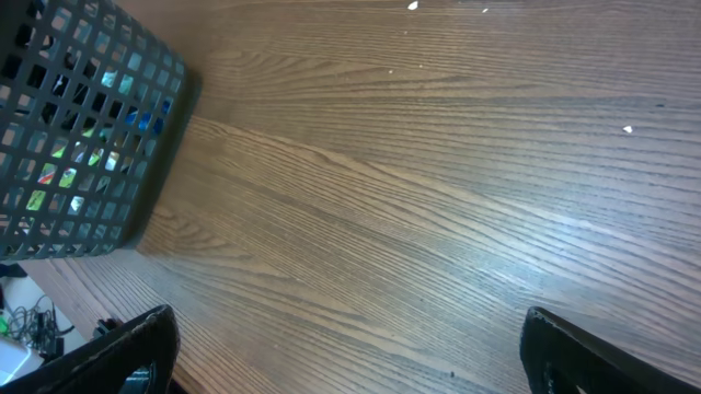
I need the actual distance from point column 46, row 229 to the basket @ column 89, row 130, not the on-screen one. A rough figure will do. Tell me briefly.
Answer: The estimated distance from the basket @ column 89, row 130 to point column 46, row 229 is 6 inches.
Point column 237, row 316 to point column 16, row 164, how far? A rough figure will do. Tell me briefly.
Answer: From point column 237, row 316 to point column 16, row 164 it is 13 inches.
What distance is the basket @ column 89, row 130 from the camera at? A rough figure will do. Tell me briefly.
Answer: The depth of the basket @ column 89, row 130 is 19 inches.
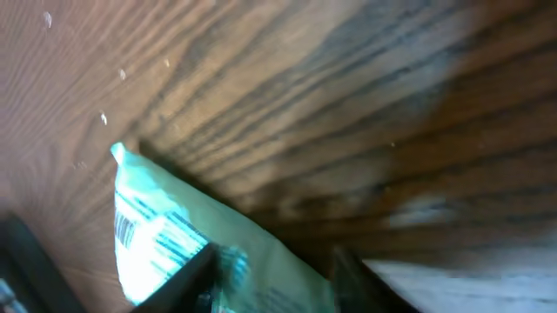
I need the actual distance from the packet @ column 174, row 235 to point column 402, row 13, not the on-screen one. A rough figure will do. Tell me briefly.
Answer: The estimated distance from point column 402, row 13 to the packet @ column 174, row 235 is 4 inches.
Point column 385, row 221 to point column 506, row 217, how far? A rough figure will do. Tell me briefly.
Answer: From point column 385, row 221 to point column 506, row 217 it is 1 inch.
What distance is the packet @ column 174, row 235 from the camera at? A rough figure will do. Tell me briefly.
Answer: The depth of the packet @ column 174, row 235 is 4 inches.
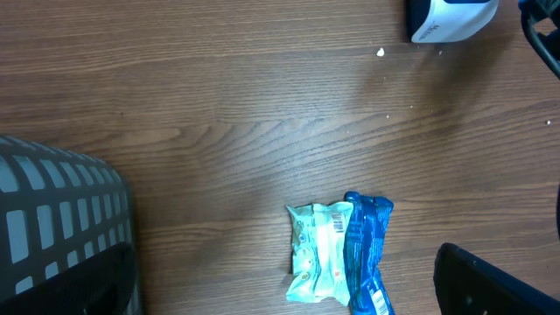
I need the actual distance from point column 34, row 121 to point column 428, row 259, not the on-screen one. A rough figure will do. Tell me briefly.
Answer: The estimated distance from point column 428, row 259 to point column 34, row 121 is 22 inches.
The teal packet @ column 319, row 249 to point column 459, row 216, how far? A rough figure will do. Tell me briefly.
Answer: From the teal packet @ column 319, row 249 to point column 459, row 216 it is 8 inches.
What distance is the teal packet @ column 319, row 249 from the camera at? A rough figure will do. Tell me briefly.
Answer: The depth of the teal packet @ column 319, row 249 is 14 inches.
